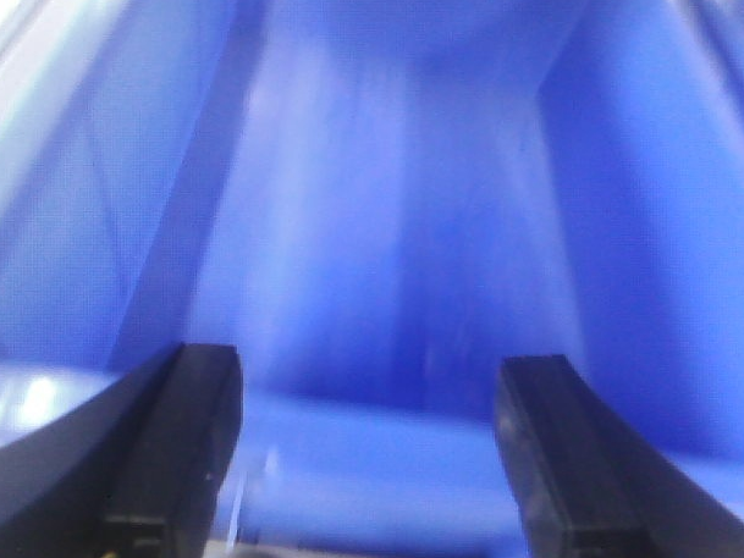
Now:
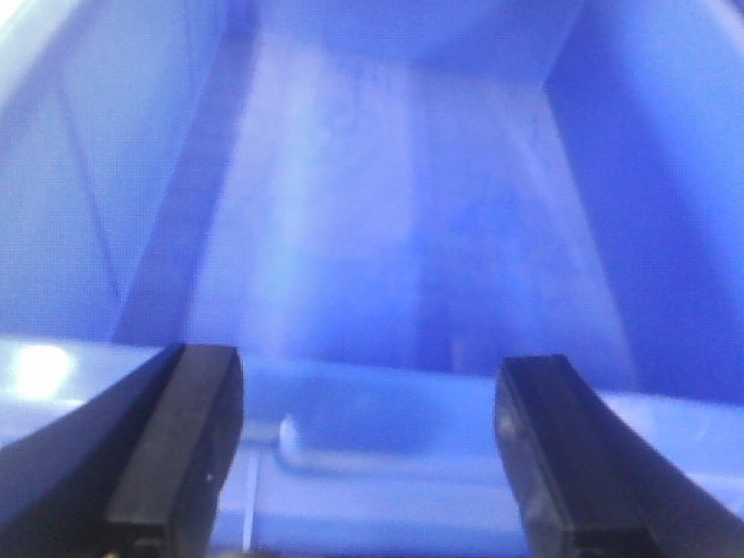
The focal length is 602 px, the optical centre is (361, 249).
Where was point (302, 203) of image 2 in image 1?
[297, 207]
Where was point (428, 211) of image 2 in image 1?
[415, 219]
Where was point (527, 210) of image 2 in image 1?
[508, 221]
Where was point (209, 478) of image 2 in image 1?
on the gripper
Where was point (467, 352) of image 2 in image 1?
[440, 356]
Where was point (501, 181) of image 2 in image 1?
[487, 190]
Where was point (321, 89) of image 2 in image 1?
[322, 92]
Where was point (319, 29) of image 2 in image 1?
[322, 31]
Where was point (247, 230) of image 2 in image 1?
[244, 232]
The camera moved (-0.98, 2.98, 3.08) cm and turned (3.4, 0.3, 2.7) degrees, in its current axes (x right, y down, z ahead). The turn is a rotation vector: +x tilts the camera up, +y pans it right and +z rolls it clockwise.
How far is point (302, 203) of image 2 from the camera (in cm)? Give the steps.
In image 1: (297, 207)
Lens distortion: small
Corrected for the turn = (297, 207) rotated by (-3.4, -0.3, -2.7) degrees = (293, 246)
Parallax in y = 246 - 203 = 43 px
Pixels from centre = 246 - 249 = -3 px
Depth = (focal length * move down - pixels from centre * move ahead) / parallax = (602 * 2.98 - (-3) * 3.08) / 43 = (1793.96 - (-9.24)) / 43 = 1803.2 / 43 = 41.9 cm
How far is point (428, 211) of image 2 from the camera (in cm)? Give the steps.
In image 1: (415, 219)
Lens distortion: small
Corrected for the turn = (415, 219) rotated by (-3.4, -0.3, -2.7) degrees = (411, 252)
Parallax in y = 252 - 211 = 41 px
Pixels from centre = 252 - 249 = 3 px
Depth = (focal length * move down - pixels from centre * move ahead) / parallax = (602 * 2.98 - 3 * 3.08) / 41 = (1793.96 - 9.24) / 41 = 1784.72 / 41 = 43.5 cm
